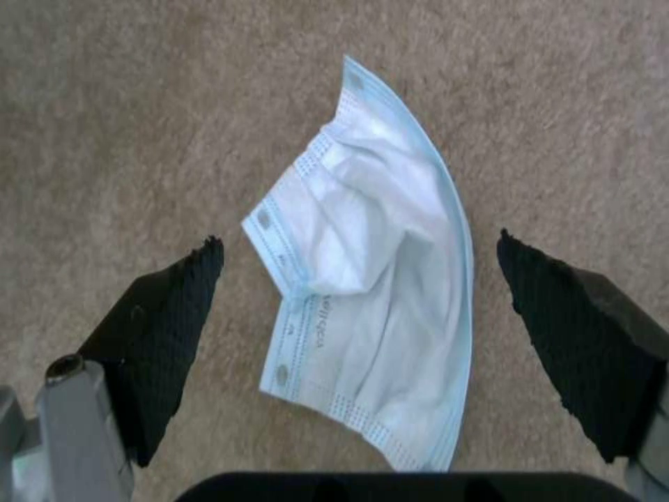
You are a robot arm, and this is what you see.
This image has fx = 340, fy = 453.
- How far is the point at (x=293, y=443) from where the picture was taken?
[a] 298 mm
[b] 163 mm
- [b]
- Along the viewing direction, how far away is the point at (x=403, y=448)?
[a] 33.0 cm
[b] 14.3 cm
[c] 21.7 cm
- [b]
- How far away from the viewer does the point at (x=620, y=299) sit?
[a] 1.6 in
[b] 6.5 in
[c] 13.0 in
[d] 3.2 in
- [d]
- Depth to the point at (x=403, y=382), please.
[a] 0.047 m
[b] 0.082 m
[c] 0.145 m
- [c]
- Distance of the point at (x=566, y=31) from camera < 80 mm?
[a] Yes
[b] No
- [b]
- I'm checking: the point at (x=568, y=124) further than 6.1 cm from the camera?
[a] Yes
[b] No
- [a]
